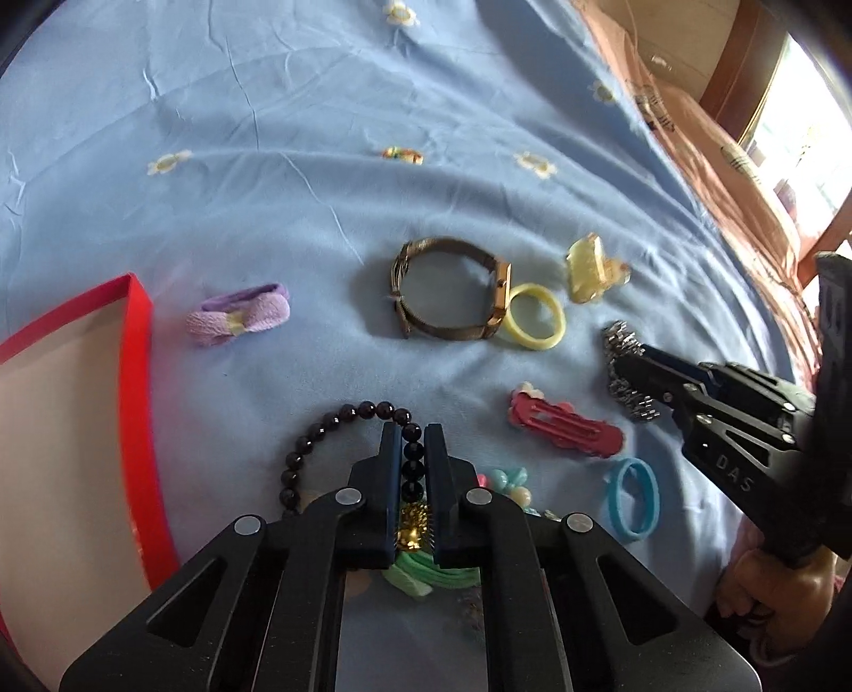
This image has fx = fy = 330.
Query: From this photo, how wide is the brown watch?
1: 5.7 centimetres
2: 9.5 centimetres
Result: 1
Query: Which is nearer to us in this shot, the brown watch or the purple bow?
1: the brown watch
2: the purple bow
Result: 2
